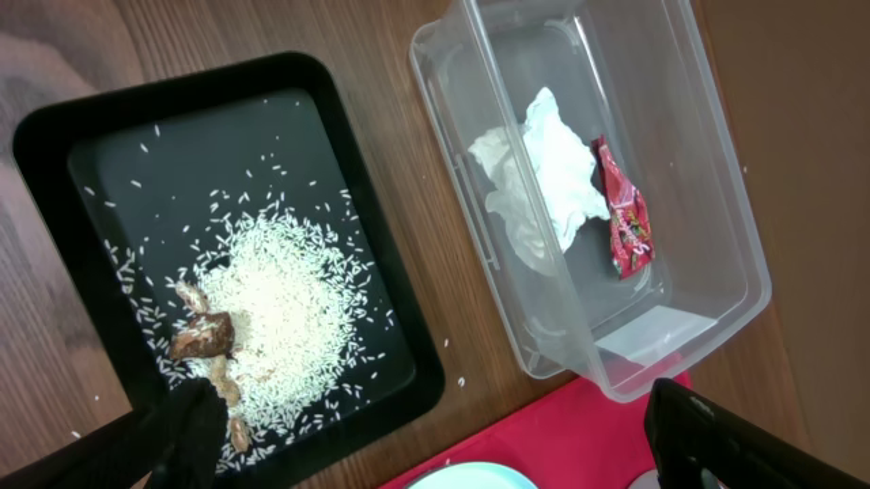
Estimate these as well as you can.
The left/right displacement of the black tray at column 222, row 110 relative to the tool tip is 6.1 inches left.
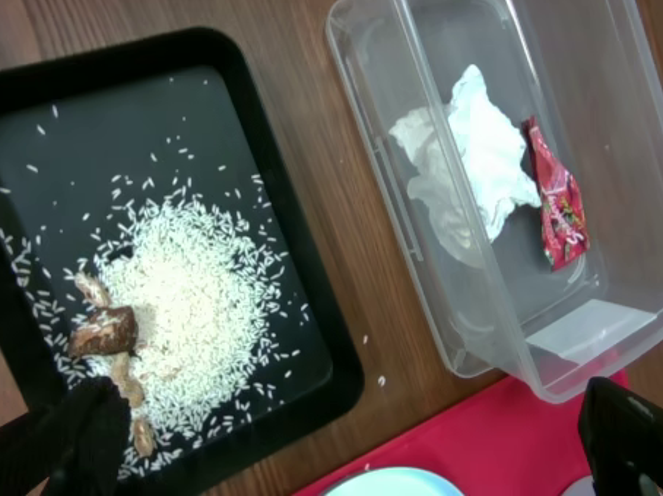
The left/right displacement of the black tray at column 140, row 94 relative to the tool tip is 5.7 inches left.
